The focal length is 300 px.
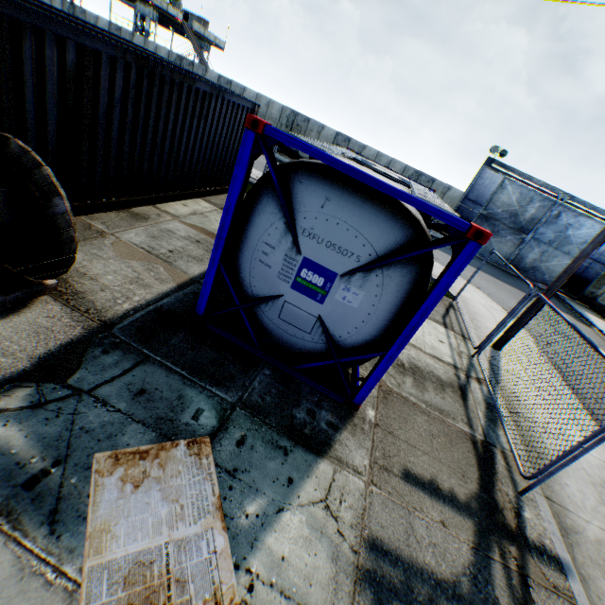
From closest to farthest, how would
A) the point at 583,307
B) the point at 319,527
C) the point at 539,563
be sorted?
the point at 319,527
the point at 539,563
the point at 583,307

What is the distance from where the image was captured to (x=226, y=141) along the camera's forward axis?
30.8 feet

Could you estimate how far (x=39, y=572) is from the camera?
2129 mm

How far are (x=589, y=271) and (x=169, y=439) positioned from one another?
99.2 ft

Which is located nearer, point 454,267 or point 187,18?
point 454,267

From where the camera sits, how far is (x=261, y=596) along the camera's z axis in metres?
2.48

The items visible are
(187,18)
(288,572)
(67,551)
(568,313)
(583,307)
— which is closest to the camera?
(67,551)

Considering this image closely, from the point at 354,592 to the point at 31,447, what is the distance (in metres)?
3.19

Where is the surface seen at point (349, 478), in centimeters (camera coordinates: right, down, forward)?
(57, 213, 366)

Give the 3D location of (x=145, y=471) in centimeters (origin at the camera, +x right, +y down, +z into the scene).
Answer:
(-150, 161, 288)

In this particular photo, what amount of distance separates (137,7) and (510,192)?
3813cm

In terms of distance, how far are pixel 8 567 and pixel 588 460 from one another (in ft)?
28.8

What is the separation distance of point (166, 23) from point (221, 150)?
37.3 m

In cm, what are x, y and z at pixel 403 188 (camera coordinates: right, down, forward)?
(146, -165, 439)

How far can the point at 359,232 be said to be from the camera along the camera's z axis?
3650 millimetres

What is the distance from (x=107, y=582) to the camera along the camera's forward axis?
221cm

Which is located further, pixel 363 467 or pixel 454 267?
pixel 363 467

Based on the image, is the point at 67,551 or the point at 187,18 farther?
the point at 187,18

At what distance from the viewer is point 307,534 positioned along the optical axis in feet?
9.80

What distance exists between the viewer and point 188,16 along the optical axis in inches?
1479

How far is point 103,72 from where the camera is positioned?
16.8 feet

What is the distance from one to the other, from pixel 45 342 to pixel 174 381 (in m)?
1.52

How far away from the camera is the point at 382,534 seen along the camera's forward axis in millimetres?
3273
